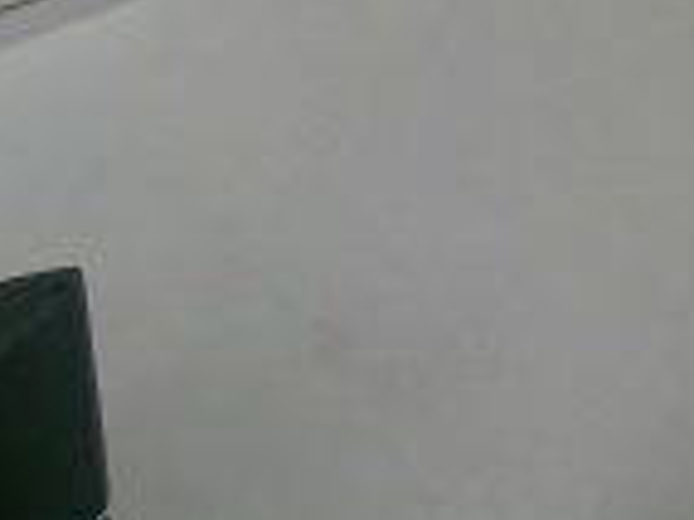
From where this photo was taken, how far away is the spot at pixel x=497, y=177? The depth at the spot at pixel x=497, y=177 is 232mm.
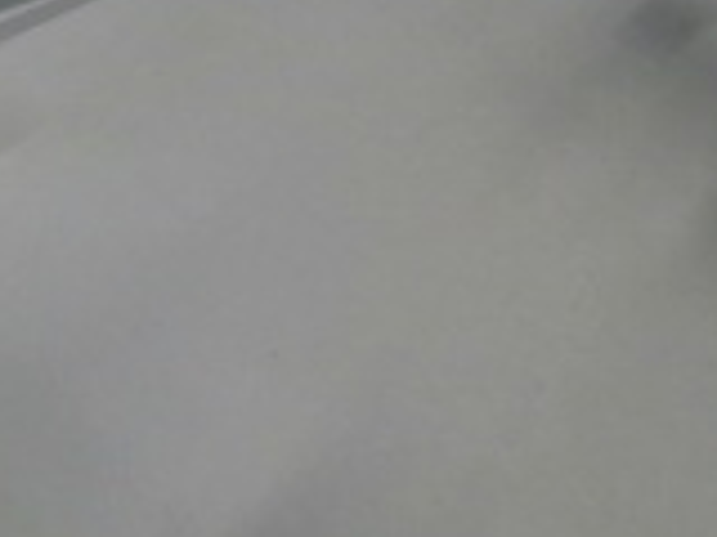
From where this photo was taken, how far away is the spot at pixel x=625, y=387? The depth at the spot at pixel x=625, y=387 is 269mm.
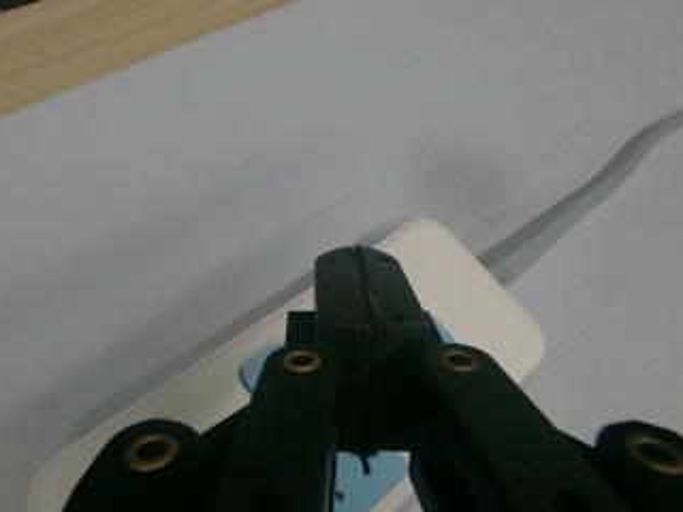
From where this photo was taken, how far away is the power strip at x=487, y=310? The depth at the power strip at x=487, y=310 is 176mm.
